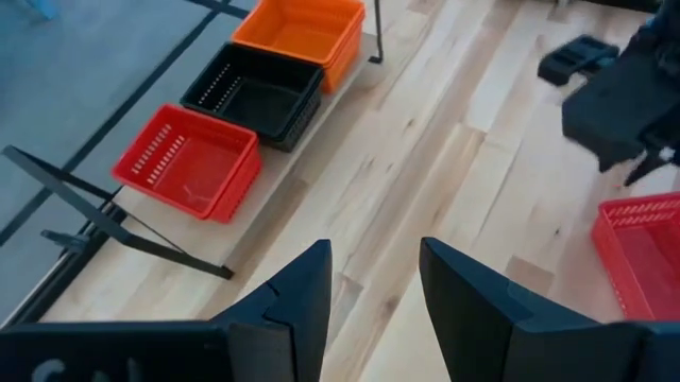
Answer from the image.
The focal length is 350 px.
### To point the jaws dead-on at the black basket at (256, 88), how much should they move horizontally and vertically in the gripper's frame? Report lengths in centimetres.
Left by 13.6 centimetres, then up by 3.0 centimetres.

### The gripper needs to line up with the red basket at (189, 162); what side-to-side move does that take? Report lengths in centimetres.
Left by 22.0 centimetres.

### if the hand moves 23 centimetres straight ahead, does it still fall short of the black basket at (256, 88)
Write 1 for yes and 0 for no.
1

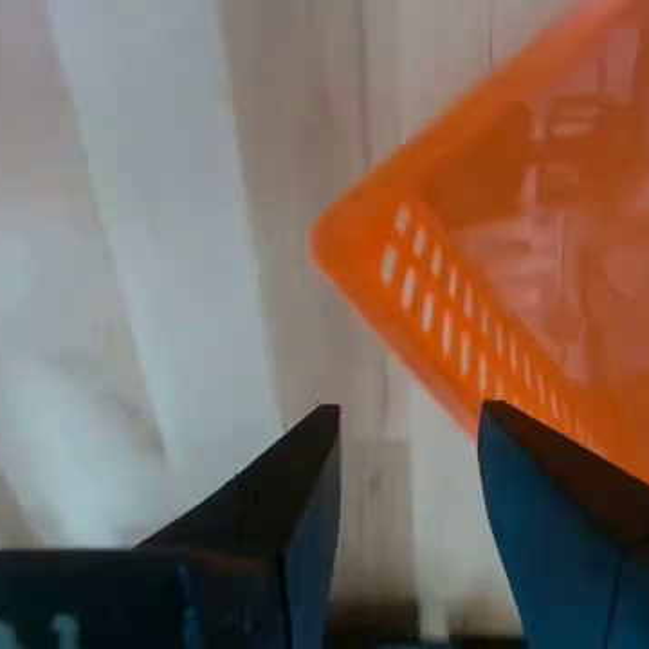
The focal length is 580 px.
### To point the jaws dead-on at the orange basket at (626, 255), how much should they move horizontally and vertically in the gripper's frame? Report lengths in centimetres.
Right by 6.2 centimetres, then up by 1.8 centimetres.

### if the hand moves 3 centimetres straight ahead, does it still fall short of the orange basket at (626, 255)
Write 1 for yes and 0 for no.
1

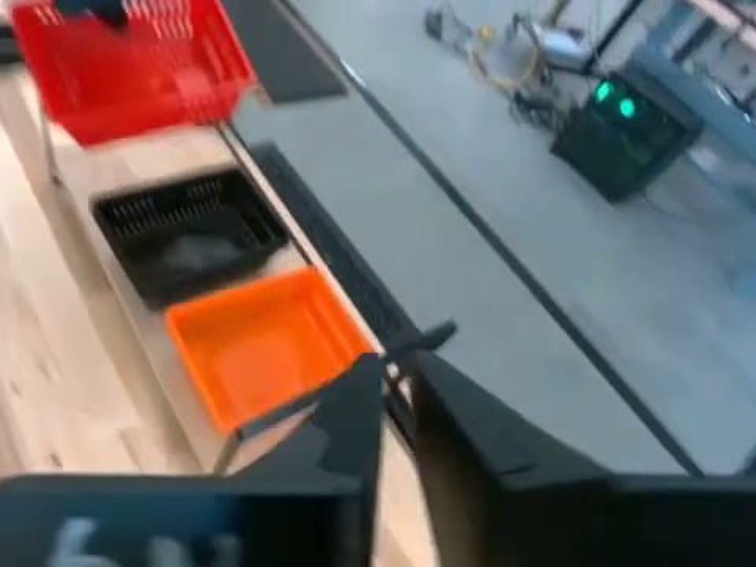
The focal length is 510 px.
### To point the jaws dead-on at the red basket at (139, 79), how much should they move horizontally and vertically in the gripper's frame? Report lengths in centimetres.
Left by 19.4 centimetres, then up by 6.9 centimetres.

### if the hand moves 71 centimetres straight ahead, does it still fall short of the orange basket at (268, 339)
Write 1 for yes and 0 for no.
0

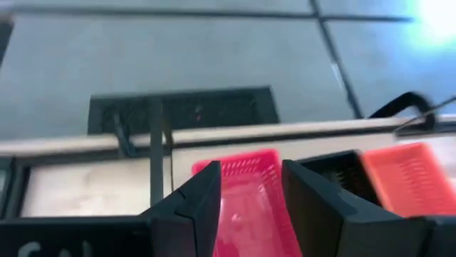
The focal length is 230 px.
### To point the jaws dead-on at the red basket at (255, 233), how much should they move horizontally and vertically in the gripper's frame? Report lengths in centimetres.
Right by 2.4 centimetres, then down by 18.4 centimetres.

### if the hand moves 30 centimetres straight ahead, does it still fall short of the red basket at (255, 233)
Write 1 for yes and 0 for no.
0

